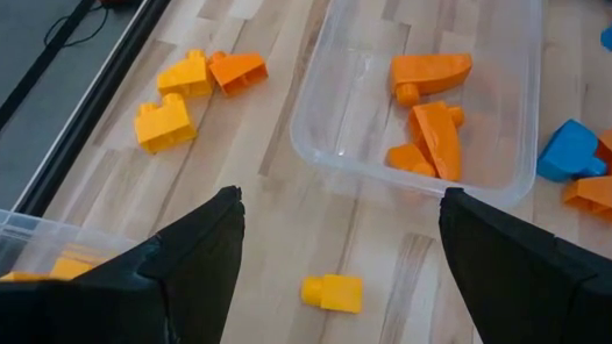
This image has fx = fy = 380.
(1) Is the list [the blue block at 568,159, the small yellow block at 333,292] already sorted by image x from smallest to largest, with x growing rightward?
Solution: No
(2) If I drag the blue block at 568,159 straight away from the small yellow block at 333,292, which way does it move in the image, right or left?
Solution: Right
